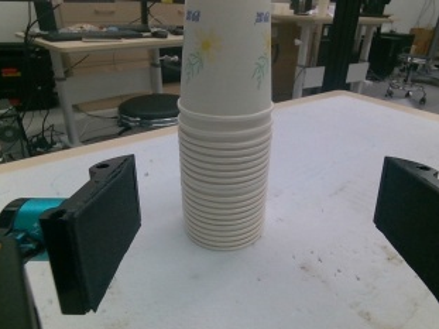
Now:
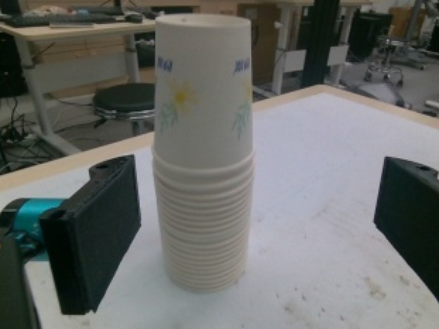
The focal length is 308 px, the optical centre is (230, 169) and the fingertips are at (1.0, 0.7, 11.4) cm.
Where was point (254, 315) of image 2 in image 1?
[270, 271]
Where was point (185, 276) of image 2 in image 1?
[204, 232]
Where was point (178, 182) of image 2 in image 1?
[200, 130]
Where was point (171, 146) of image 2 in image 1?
[196, 94]
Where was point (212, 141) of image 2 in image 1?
[234, 88]
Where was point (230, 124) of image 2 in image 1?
[251, 73]
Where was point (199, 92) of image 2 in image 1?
[223, 40]
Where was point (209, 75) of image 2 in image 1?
[233, 22]
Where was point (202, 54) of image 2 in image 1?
[227, 2]
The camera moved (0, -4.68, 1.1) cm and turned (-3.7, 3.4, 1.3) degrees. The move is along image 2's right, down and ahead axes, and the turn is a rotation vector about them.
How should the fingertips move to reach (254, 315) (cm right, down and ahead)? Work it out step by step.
In image 1: (270, 271)
Lens distortion: small
With the camera's turn undone = (270, 271) rotated by (3.7, -3.4, -1.3) degrees = (253, 248)
Shift in y = 248 - 315 = -67 px
Pixels from centre = 248 - 169 = 79 px
Depth = (focal length · move down - pixels from centre · move ahead) / shift = (308 · (-4.68) - 79 · 1.1) / (-67) = (-1441.44 - 86.9) / (-67) = -1528.34 / (-67) = 22.8 cm
Right of the camera = (x - centre x) · depth / focal length = (254 - 230) · 22.8 / 308 = 1.8 cm
Down from the camera = (y - centre y) · depth / focal length = (315 - 169) · 22.8 / 308 = 10.8 cm
Offset = (right, down, depth) - fingertips = (1.8, 10.8, 22.8) - (1.0, 0.7, 11.4) = (0.8, 10.1, 11.4) cm
Is that point where the fingertips would close? no
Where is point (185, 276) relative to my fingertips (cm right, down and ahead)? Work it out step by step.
In image 1: (204, 232)
Lens distortion: small
With the camera's turn undone = (204, 232) rotated by (3.7, -3.4, -1.3) degrees = (187, 213)
Shift in y = 213 - 276 = -63 px
Pixels from centre = 213 - 169 = 44 px
Depth = (focal length · move down - pixels from centre · move ahead) / shift = (308 · (-4.68) - 44 · 1.1) / (-63) = (-1441.44 - 48.4) / (-63) = -1489.84 / (-63) = 23.6 cm
Right of the camera = (x - centre x) · depth / focal length = (185 - 230) · 23.6 / 308 = -3.4 cm
Down from the camera = (y - centre y) · depth / focal length = (276 - 169) · 23.6 / 308 = 8.2 cm
Offset = (right, down, depth) - fingertips = (-3.4, 8.2, 23.6) - (1.0, 0.7, 11.4) = (-4.4, 7.5, 12.2) cm
Is that point where the fingertips would close? no
